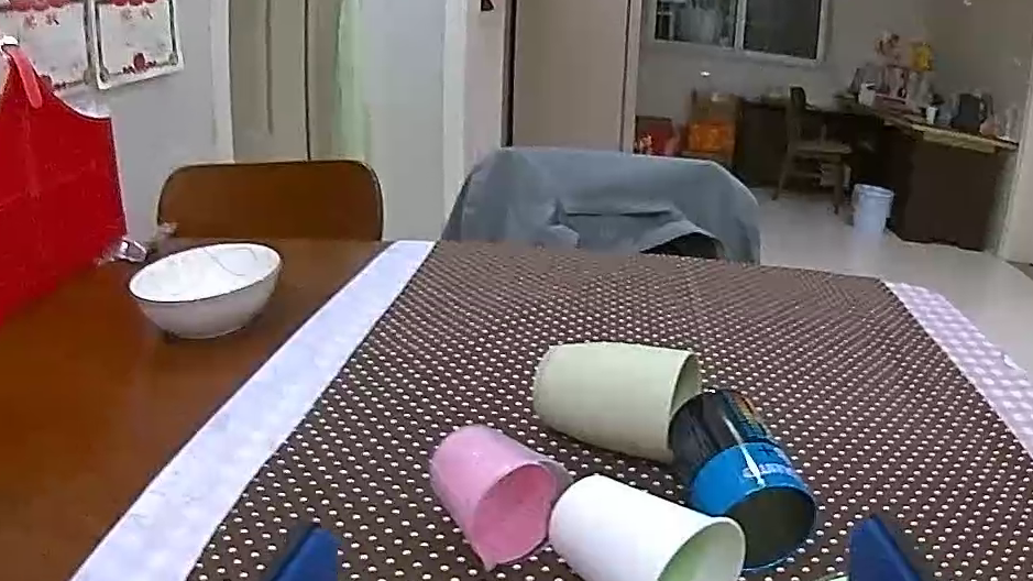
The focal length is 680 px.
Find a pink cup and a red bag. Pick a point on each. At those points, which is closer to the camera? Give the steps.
Pink cup: at (495, 485), depth ≈ 36.2 cm
Red bag: at (24, 211), depth ≈ 62.2 cm
Compare the depths: 36.2 < 62.2
Answer: pink cup
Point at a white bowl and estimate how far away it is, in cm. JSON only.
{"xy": [189, 282], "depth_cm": 65.6}
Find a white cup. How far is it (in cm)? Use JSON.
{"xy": [648, 565], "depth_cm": 30.0}
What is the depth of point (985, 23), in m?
3.600
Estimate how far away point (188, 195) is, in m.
1.010
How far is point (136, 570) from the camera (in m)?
0.324
